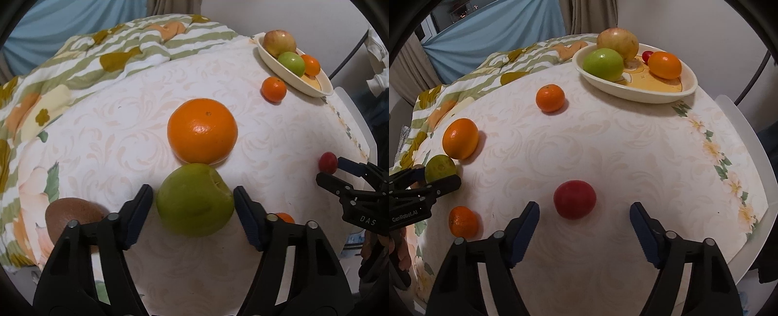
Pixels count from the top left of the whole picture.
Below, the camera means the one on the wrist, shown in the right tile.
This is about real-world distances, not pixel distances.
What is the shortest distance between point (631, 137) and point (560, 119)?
0.282ft

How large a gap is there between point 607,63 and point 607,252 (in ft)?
0.669

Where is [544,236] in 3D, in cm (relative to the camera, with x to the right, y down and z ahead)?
(-3.4, 6.1, 11.6)

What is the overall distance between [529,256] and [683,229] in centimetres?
14.1

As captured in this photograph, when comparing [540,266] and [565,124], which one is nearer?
[540,266]

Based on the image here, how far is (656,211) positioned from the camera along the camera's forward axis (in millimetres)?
117

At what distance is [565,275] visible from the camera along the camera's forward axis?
9.9cm

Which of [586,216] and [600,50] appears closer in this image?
[586,216]

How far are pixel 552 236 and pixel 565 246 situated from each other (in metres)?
0.015

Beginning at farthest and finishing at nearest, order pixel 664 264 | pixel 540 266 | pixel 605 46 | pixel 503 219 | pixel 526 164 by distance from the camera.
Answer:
pixel 605 46
pixel 526 164
pixel 503 219
pixel 540 266
pixel 664 264

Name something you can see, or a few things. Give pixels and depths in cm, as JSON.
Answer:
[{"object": "yellowish apple", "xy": [618, 42], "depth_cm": 16.5}, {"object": "green apple", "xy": [603, 63], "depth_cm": 15.4}, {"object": "red fruit", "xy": [575, 199], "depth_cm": 10.6}, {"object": "white patterned cloth", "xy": [608, 151], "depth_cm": 14.8}, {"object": "mandarin", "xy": [550, 98], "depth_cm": 15.9}, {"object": "cream bowl", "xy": [647, 93], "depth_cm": 13.7}]

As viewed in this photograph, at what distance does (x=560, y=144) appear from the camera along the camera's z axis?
0.156 metres

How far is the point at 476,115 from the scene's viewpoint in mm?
205

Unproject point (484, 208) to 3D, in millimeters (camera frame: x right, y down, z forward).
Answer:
(-108, 45, 132)

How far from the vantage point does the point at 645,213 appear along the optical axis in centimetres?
9.0

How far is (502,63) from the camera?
2.312ft

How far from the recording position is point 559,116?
0.575 feet

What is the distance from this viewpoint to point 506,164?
0.498 ft
